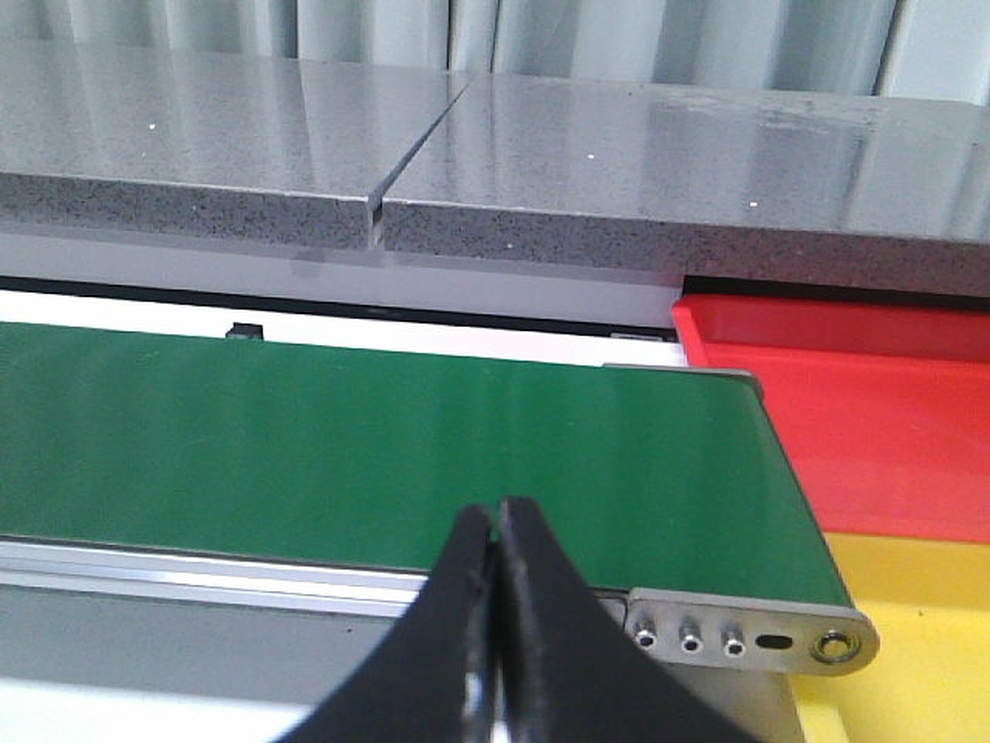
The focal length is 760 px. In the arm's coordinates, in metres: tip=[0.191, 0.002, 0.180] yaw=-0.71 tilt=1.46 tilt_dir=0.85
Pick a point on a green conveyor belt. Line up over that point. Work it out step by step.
Green conveyor belt: at (204, 445)
Spot straight below the gripper: below the image
Offset right in the image ≈ -0.116 m
Offset up in the image ≈ 0.170 m
Image right, in the arm's axes = (cos(yaw), sin(yaw)) = (cos(-0.71), sin(-0.71)) = (0.758, -0.652)
Image up, in the arm's axes = (-sin(yaw), cos(yaw)) = (0.652, 0.758)
Move = offset right × image right + offset up × image up = -0.116 × (0.758, -0.652) + 0.170 × (0.652, 0.758) = (0.023, 0.204) m
New position = tip + move = (0.191, 0.002) + (0.023, 0.204) = (0.214, 0.206) m
Length of the move = √(0.023² + 0.204²) = 0.205 m
Lined up to begin with (within 0.02 m)? 0.205 ≥ 0.02, so no
